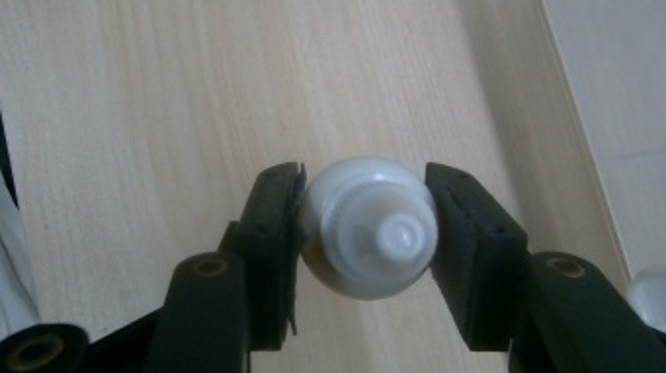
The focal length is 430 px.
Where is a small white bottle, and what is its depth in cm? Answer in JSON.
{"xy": [366, 209], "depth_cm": 7.8}
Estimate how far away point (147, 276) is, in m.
0.152
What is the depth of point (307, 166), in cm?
15.8
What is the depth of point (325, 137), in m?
0.159
